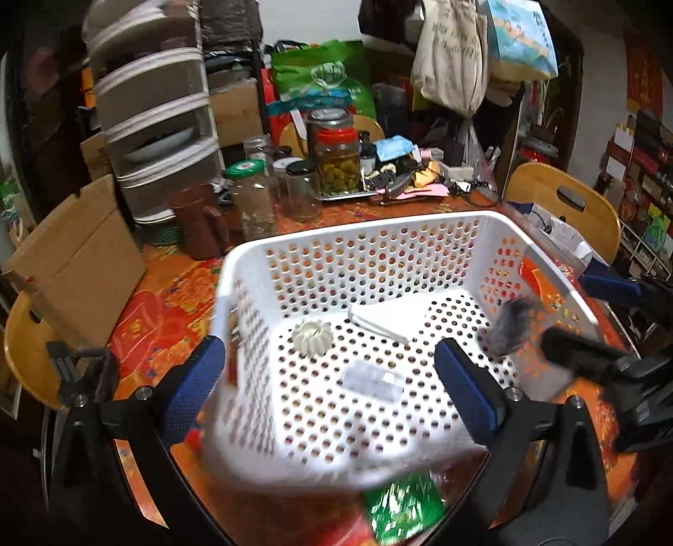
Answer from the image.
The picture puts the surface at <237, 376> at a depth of 17cm.
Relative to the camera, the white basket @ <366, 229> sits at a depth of 25cm.
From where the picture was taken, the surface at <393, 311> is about 29cm away.
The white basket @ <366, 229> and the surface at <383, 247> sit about 3cm from each other.
